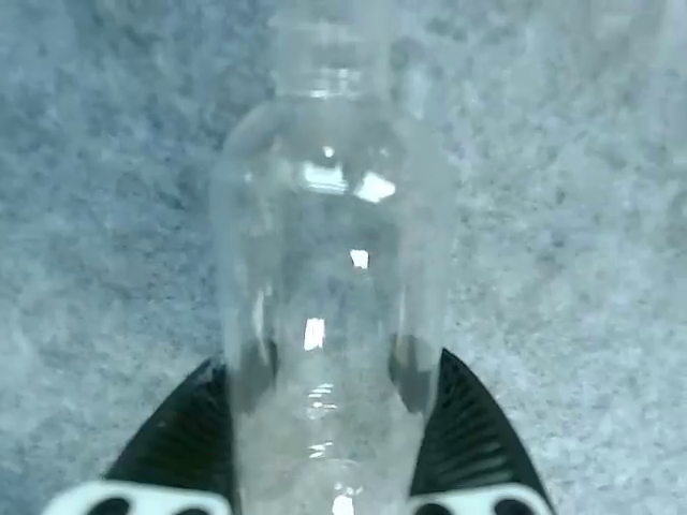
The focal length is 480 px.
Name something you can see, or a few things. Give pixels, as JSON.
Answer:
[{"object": "clear bottle", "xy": [327, 237]}]

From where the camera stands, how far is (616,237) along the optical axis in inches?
4.15

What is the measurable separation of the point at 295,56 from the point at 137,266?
2.26 inches

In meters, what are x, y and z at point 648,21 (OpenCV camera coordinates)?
(0.054, -0.043, 0.089)

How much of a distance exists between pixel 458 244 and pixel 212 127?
0.187ft

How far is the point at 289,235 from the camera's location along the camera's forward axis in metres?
0.10

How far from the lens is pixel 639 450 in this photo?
128 millimetres

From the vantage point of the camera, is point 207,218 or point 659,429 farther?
point 659,429

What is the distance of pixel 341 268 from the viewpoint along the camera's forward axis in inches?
4.10

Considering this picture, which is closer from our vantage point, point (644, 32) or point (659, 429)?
point (644, 32)

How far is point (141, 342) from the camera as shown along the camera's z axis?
0.12 meters

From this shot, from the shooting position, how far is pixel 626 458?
0.13 metres

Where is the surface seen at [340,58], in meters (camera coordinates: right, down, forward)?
(-0.003, -0.038, 0.092)

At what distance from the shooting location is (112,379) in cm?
12.1

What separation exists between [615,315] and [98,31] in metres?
0.12

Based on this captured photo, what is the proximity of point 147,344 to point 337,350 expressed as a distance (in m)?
0.05

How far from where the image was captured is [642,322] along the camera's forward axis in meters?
0.11
